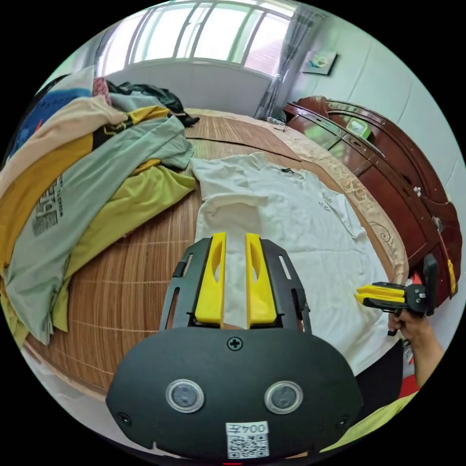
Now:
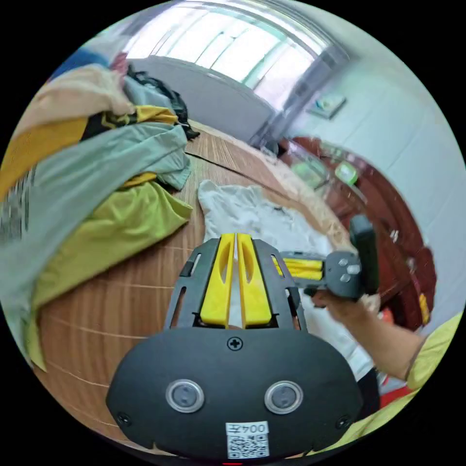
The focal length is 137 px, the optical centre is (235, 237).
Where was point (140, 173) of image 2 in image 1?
[145, 160]
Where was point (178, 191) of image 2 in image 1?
[183, 170]
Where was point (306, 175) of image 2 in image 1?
[319, 137]
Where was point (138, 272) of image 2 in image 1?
[152, 233]
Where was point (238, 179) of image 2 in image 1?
[242, 150]
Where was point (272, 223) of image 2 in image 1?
[279, 183]
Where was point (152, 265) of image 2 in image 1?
[164, 226]
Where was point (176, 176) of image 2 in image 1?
[180, 158]
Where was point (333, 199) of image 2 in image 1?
[350, 157]
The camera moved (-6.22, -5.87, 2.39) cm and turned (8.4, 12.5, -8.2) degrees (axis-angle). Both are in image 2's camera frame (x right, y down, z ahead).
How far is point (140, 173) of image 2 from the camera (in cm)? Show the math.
Same point in image 1: (145, 160)
Lens distortion: too large to triangulate
Depth ≈ 21.4 cm
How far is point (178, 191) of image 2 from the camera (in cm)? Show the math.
Same point in image 1: (183, 170)
Lens distortion: too large to triangulate
Depth ≈ 35.4 cm
